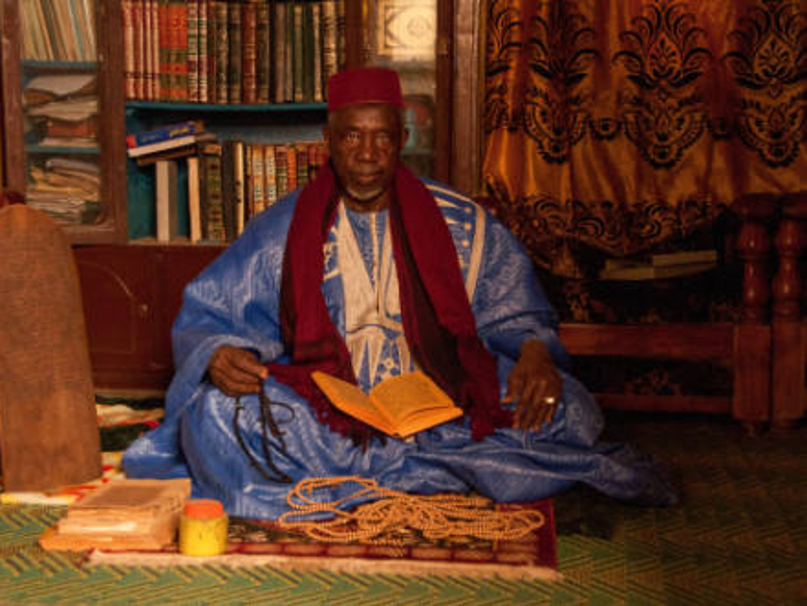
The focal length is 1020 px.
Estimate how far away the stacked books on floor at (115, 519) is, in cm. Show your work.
Edge pixels: (43, 534), (176, 532)
True size ≈ 30.4 cm
Size in pixels = √((176 − 43)² + (534 − 532)²) = 133 px
Distance = focal length × true size ÷ size in pixels = 1020 × 30.4 ÷ 133 = 233.1 cm
